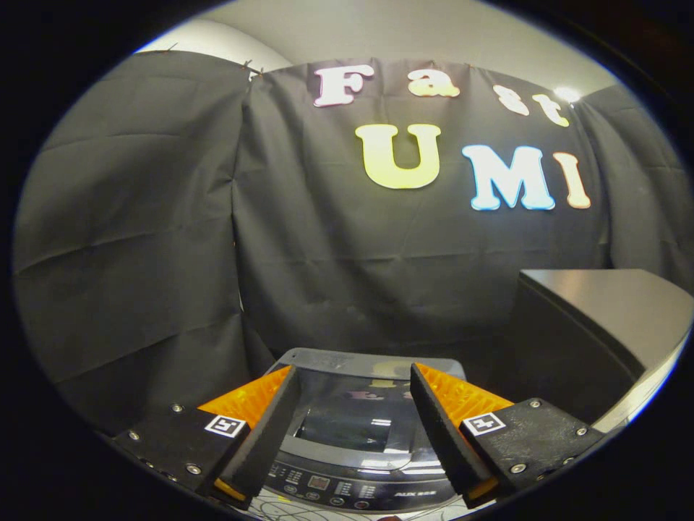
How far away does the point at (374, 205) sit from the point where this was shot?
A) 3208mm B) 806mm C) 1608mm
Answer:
B
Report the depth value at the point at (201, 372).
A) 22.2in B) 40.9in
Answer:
A
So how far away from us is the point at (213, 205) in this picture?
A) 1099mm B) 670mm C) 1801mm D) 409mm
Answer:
B
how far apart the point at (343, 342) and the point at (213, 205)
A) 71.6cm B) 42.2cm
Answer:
A
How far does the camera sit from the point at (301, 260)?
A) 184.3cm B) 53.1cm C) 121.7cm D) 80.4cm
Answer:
D
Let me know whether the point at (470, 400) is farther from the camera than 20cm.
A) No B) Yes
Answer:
A
